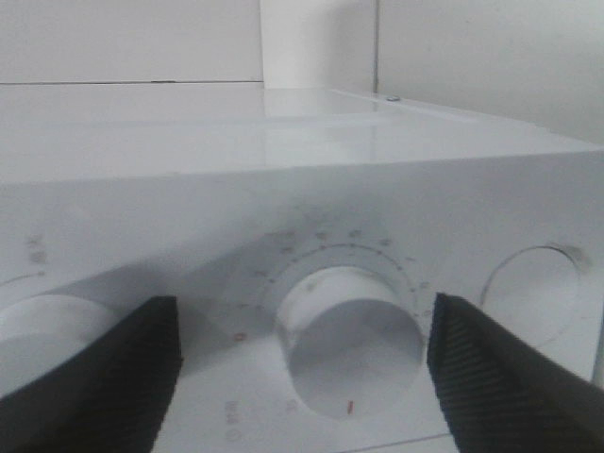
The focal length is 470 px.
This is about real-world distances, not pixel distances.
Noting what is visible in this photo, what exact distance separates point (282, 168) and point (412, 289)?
5.3cm

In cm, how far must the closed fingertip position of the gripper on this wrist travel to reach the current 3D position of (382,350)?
2.1

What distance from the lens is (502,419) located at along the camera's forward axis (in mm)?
84

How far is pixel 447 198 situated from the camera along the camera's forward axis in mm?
132

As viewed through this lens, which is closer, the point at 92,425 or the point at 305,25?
the point at 92,425

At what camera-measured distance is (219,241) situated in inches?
4.76

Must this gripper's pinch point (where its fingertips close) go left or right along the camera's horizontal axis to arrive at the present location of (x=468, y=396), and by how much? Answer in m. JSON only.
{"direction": "right", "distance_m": 0.034}

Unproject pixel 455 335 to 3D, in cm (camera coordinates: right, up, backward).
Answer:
(3.3, -2.8, -10.4)

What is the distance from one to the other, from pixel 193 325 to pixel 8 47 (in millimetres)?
872

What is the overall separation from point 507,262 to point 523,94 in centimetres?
10.1

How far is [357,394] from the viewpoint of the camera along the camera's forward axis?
12.4cm

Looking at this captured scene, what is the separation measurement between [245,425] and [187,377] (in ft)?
0.080

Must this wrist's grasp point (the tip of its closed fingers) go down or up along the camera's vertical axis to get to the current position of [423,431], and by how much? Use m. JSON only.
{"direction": "down", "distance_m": 0.041}

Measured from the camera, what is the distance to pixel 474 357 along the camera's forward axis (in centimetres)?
9.5

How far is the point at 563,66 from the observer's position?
185 mm

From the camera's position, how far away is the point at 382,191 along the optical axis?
0.127 m

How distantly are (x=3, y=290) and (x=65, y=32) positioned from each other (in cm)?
83.8

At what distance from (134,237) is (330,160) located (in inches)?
2.12

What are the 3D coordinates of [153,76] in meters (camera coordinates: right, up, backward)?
(-0.274, 0.242, -0.869)

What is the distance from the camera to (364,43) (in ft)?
1.283

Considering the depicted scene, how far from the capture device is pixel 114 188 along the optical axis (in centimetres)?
11.2

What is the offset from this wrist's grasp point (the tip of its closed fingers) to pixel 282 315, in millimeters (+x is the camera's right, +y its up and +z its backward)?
(-6, 3, -6)

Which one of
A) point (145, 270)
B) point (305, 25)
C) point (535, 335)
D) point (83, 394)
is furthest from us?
point (305, 25)

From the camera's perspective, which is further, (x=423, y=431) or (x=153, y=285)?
(x=423, y=431)

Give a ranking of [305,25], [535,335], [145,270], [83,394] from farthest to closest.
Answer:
1. [305,25]
2. [535,335]
3. [145,270]
4. [83,394]

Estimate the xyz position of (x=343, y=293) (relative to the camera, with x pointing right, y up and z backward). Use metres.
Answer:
(0.010, -0.021, -0.118)

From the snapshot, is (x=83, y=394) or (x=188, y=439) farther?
(x=188, y=439)
